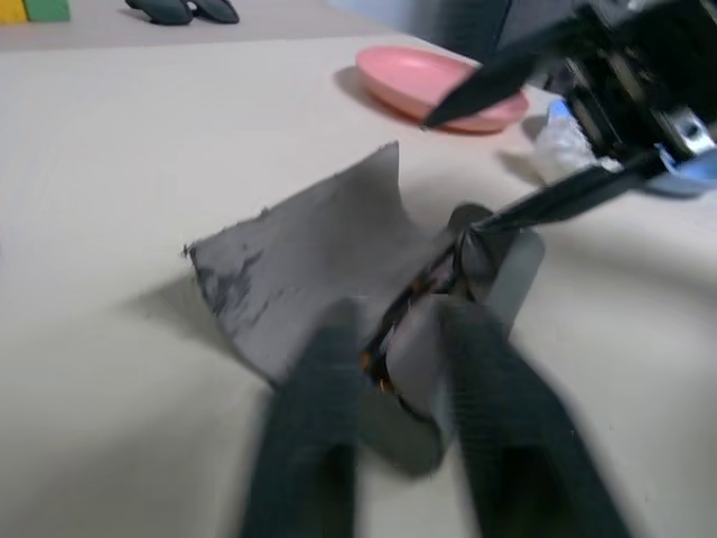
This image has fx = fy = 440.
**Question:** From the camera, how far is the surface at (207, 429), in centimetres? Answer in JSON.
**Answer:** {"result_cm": 14.9}

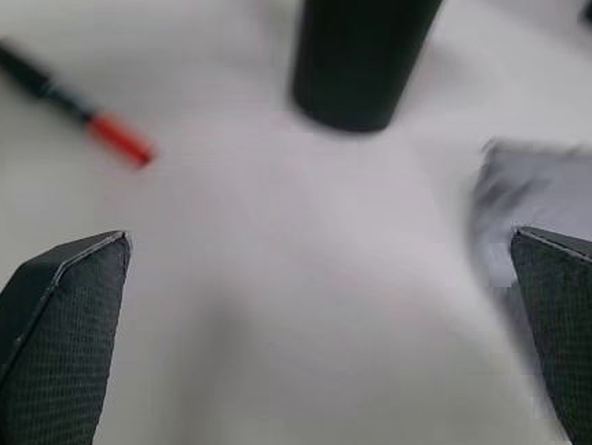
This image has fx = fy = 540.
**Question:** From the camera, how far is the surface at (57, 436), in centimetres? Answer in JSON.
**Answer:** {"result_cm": 6.6}

